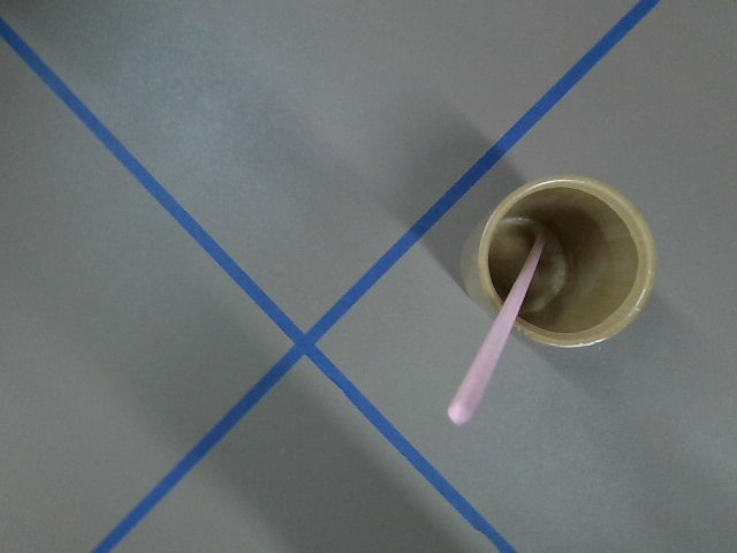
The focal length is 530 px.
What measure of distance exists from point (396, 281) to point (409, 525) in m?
0.18

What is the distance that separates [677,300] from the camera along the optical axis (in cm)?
36.9

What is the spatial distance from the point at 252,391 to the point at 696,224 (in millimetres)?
335

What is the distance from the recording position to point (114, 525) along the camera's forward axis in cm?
39.9

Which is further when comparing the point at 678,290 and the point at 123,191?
the point at 123,191

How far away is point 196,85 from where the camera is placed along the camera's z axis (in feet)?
1.29

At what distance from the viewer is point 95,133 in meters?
0.40

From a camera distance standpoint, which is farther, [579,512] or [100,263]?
[100,263]

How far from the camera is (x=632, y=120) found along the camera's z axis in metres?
0.37

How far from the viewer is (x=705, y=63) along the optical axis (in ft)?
1.20

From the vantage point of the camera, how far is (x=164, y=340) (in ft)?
1.30

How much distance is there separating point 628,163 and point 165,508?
0.42m

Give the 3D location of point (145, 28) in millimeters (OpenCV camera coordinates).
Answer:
(-167, -184, 396)

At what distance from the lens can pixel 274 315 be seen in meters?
0.39

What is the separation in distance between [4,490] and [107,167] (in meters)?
0.26

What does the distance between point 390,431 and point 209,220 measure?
204 millimetres

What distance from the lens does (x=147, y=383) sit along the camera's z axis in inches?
15.62

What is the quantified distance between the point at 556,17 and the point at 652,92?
8.5 cm

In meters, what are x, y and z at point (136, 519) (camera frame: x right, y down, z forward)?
(-0.175, 0.183, 0.397)

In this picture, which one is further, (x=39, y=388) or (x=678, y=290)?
(x=39, y=388)

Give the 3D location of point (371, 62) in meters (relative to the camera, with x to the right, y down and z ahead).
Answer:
(0.001, -0.153, 0.384)
